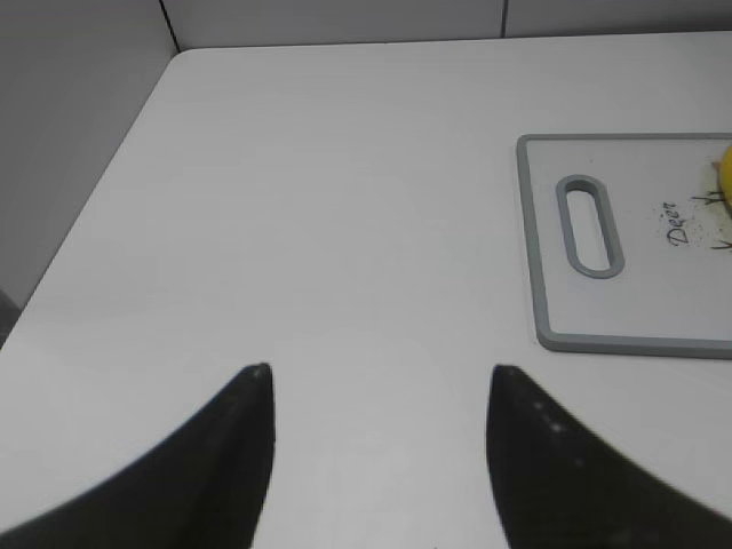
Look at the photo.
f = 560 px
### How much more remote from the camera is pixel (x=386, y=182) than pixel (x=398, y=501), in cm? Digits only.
18.1

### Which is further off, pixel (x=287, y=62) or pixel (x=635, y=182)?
pixel (x=287, y=62)

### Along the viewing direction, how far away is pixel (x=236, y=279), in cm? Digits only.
44.7

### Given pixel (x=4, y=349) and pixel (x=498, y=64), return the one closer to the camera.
pixel (x=4, y=349)

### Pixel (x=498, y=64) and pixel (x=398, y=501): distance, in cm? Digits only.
47.4

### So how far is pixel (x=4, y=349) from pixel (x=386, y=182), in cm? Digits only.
33.0

